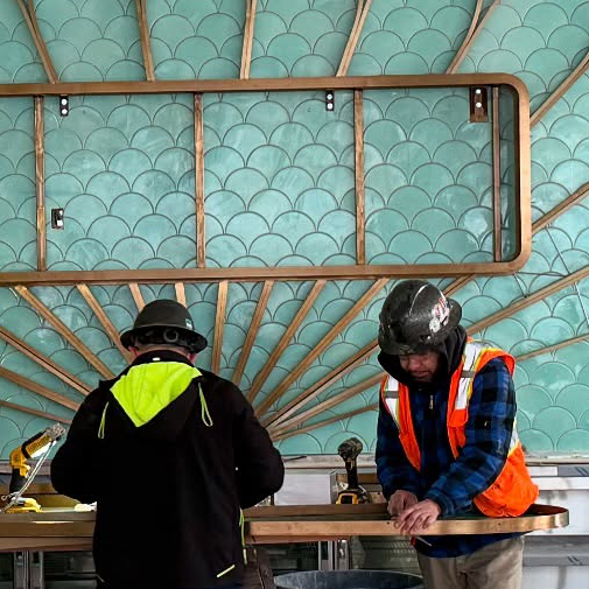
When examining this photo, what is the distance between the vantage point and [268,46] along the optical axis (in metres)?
5.91

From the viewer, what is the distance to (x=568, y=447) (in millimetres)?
5985

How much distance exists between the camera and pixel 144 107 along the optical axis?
591 cm

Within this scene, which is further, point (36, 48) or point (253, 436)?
point (36, 48)

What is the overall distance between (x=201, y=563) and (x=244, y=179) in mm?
2380

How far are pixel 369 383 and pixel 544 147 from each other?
1.12 metres

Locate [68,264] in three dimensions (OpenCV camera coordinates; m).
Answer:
(-0.87, -0.12, 5.89)

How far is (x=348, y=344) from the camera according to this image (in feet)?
19.6

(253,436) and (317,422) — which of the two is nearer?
(253,436)

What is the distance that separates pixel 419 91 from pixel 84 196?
134 cm

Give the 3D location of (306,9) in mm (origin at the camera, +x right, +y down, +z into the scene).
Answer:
(44, -1088, 5909)

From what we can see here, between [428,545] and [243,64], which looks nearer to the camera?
[428,545]

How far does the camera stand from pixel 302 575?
186 inches

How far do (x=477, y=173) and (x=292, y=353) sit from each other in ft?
3.24

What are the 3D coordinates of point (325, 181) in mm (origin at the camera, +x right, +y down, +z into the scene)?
(120, -434, 5936)

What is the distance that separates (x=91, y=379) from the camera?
591 centimetres

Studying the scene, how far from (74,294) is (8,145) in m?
0.63

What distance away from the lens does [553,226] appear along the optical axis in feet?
19.5

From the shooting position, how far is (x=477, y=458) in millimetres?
4216

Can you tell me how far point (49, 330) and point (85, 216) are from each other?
46 centimetres

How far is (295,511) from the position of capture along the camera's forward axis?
450cm
